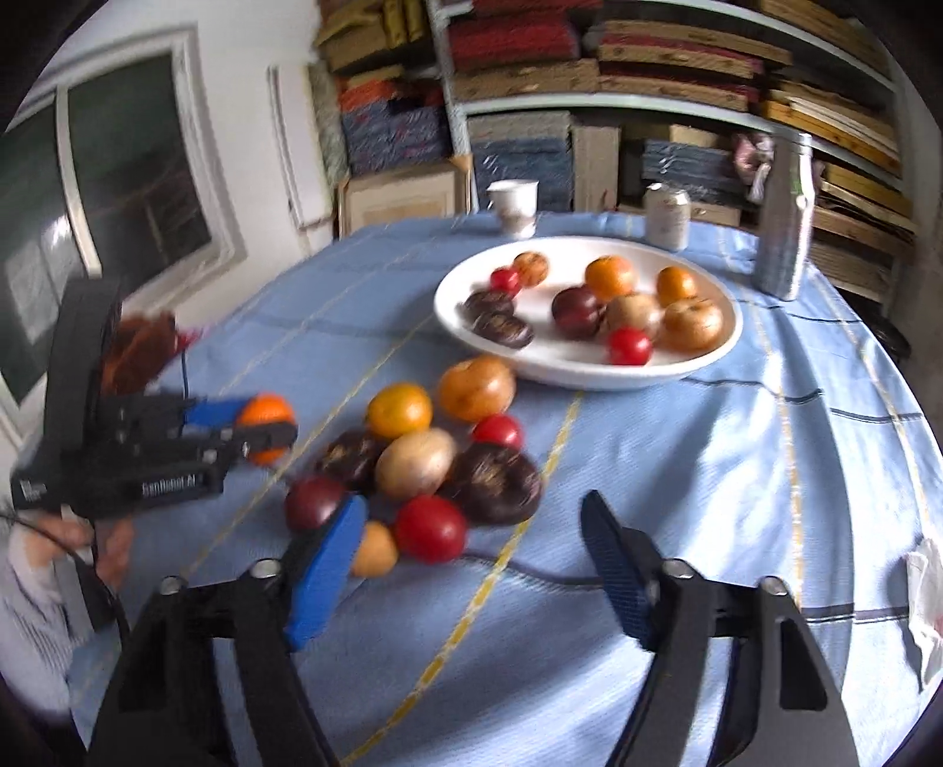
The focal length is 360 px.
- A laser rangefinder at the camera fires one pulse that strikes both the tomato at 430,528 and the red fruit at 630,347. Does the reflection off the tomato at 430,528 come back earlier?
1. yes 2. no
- 1.
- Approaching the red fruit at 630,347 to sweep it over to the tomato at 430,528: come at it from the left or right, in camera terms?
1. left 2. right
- 2.
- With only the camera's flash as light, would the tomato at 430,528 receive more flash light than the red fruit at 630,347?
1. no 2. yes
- 2.
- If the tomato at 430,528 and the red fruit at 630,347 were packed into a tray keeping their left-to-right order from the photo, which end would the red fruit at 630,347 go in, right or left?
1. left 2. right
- 2.
